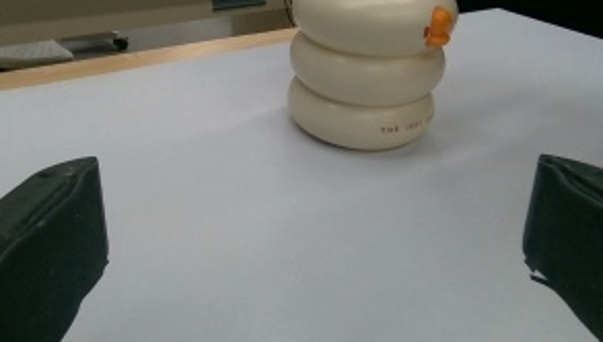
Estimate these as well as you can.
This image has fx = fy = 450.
Operator: distance from camera to pixel (560, 116)?
Options: 24 centimetres | 37 centimetres
Robot: 37 centimetres
Operator: What depth does the camera see pixel (497, 85) at?
Options: 41 centimetres | 20 centimetres | 10 centimetres | 5 centimetres
Robot: 41 centimetres
Operator: Give me the range from the camera to pixel (118, 29).
Options: 135 centimetres | 214 centimetres | 53 centimetres | 85 centimetres
Robot: 135 centimetres
Operator: hey which is further back, pixel (182, 268) or pixel (488, 155)
Options: pixel (488, 155) | pixel (182, 268)
Robot: pixel (488, 155)
Operator: distance from camera to pixel (280, 147)?
Options: 10 centimetres | 6 centimetres | 18 centimetres | 30 centimetres
Robot: 30 centimetres
Operator: Give the depth of pixel (295, 157) relative to the camera.
Options: 29 centimetres | 62 centimetres | 131 centimetres
Robot: 29 centimetres
Operator: Report the point-to-point distance between pixel (560, 116) and pixel (118, 29).
Options: 132 centimetres | 82 centimetres
Robot: 132 centimetres
